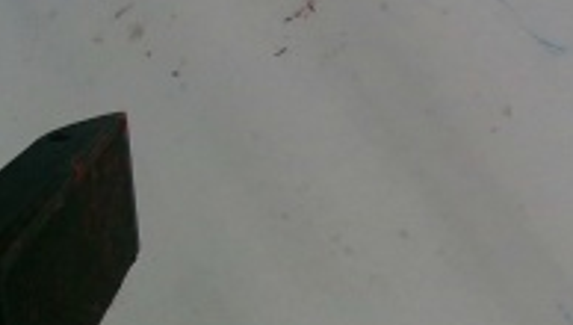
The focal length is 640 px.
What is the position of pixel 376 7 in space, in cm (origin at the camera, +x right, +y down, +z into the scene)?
(3.8, -6.5, 26.2)

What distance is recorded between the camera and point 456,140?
0.26m

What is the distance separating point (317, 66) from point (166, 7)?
2.79 inches

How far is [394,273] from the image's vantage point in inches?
10.27

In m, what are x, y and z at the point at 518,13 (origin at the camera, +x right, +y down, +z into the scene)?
(0.095, -0.061, 0.252)

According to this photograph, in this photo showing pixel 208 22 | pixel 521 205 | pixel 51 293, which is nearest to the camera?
pixel 51 293

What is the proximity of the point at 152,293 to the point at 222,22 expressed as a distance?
4.65 inches

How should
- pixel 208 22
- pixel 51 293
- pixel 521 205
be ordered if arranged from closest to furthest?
pixel 51 293 < pixel 521 205 < pixel 208 22

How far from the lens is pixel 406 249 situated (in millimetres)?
260

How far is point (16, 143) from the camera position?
290mm

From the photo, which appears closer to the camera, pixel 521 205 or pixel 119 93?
pixel 521 205

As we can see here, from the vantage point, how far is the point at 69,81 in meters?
0.28

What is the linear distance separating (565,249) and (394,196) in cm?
7.0

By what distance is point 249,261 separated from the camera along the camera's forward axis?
27.1 cm

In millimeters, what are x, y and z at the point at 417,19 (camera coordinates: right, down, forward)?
(55, -59, 259)

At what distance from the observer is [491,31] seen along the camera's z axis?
254 millimetres

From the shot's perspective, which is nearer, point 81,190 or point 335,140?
point 81,190

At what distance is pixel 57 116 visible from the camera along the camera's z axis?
28.6 centimetres

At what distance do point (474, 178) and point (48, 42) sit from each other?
0.19 m

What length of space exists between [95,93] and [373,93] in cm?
12.0

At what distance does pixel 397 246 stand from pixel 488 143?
5.6 cm

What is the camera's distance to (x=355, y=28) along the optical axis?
0.26 metres
